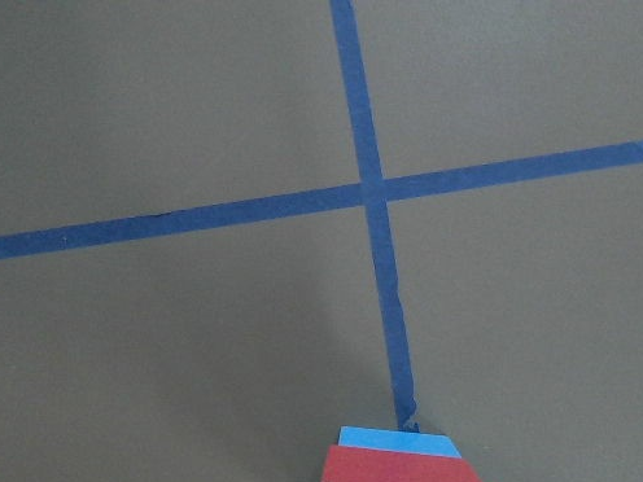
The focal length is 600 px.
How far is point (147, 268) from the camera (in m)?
0.265
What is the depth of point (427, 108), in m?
0.268
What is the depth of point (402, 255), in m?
0.269
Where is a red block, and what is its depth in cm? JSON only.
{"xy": [357, 473], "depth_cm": 20.1}
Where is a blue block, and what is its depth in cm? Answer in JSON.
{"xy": [423, 446], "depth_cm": 24.6}
